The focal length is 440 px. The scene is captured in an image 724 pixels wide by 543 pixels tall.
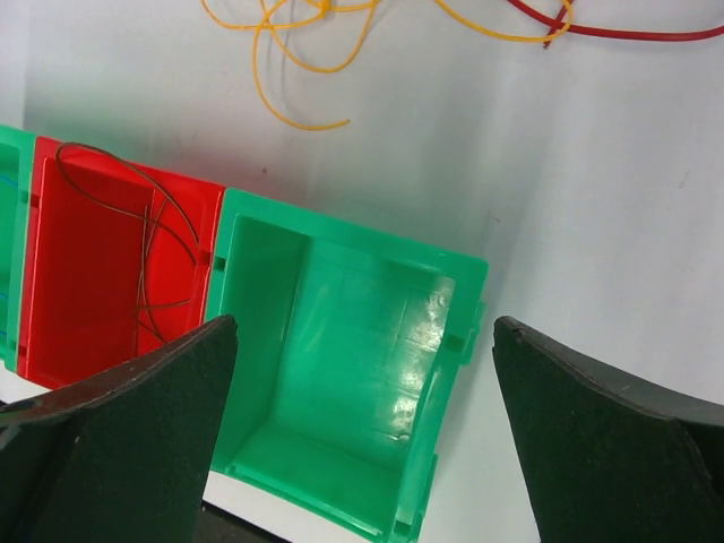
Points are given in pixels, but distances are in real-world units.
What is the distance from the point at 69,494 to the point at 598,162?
0.241 metres

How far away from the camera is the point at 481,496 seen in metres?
0.261

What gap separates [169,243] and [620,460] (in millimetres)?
294

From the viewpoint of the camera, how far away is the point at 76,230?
0.255 m

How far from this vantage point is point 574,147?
0.732ft

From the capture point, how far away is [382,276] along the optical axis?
0.855 feet

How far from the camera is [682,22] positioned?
0.203m

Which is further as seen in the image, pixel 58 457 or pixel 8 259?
pixel 8 259

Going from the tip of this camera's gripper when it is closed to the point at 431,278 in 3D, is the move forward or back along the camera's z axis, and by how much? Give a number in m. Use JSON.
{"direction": "forward", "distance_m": 0.102}

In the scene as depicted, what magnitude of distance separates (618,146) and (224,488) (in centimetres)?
33.5

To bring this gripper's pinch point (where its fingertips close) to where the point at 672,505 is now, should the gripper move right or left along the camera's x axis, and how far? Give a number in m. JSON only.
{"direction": "right", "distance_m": 0.046}

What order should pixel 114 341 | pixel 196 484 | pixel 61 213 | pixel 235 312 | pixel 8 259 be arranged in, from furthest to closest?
1. pixel 8 259
2. pixel 114 341
3. pixel 61 213
4. pixel 235 312
5. pixel 196 484

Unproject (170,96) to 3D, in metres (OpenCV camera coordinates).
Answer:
(-0.133, -0.120, 0.295)

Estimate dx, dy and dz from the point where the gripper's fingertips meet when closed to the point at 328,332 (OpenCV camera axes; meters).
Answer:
(-0.023, 0.019, 0.126)

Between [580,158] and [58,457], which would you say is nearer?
[58,457]

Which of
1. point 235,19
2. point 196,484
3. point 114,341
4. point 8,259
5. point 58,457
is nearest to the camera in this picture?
point 58,457

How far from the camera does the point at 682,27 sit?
0.666ft

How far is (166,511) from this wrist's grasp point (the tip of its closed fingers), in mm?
77

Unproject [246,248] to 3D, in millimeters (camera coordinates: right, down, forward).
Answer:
(-58, -12, 210)

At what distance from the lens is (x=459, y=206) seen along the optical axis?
24.5cm

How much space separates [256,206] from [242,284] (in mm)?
44

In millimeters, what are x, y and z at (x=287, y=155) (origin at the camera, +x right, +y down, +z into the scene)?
(-49, -74, 273)

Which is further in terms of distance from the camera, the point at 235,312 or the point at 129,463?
the point at 235,312

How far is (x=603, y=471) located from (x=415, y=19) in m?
0.238

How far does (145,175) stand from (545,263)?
0.204m

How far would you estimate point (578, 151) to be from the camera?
22.3 cm

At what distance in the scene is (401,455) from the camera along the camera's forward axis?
0.270 metres
